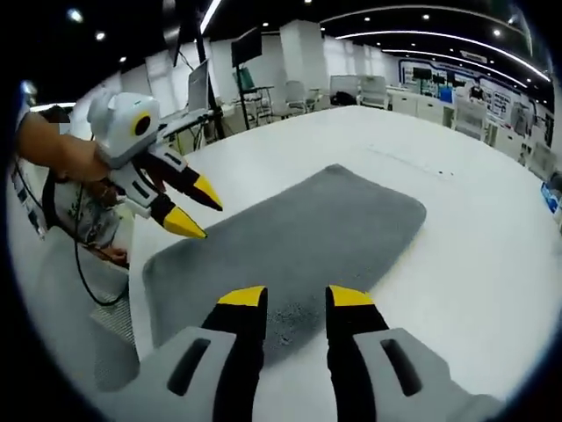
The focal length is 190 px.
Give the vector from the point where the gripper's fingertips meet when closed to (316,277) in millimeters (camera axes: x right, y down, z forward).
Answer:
(16, 19, 57)

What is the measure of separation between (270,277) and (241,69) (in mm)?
1987

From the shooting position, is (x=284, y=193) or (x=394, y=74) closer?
(x=284, y=193)

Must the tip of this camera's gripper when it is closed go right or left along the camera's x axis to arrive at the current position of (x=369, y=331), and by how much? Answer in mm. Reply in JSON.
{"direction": "right", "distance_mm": 21}

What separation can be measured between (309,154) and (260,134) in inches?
11.50

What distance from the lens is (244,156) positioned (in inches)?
19.27

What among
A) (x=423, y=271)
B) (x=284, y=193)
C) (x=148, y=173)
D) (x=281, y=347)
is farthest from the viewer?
(x=284, y=193)

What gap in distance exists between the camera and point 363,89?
2.325 meters

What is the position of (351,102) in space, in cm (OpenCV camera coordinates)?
(85.5, -145.9, 220.9)

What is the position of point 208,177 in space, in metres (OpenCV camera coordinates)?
(-0.200, -0.073, 0.421)

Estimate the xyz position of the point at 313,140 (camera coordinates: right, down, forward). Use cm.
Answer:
(6.6, -19.4, 51.5)

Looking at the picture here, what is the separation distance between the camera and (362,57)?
13.898 ft

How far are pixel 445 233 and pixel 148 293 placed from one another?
1.360 ft

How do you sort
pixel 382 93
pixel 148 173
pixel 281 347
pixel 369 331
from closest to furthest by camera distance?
pixel 369 331 → pixel 281 347 → pixel 148 173 → pixel 382 93

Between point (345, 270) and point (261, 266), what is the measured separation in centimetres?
9.4

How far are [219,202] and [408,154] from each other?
1.430ft

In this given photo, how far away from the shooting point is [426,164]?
1.106 feet

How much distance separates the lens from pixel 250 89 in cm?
158.8

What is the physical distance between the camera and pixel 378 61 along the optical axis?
439.4 cm

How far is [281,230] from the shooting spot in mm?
246

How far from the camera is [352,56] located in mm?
4135

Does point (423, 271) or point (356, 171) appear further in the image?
point (356, 171)

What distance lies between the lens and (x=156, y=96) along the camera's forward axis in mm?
2947

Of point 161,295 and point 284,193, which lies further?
point 284,193

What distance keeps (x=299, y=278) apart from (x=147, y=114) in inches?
9.35

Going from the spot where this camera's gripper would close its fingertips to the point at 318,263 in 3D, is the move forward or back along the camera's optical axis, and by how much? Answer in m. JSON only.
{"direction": "forward", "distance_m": 0.071}

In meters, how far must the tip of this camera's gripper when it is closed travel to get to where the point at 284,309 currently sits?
0.057
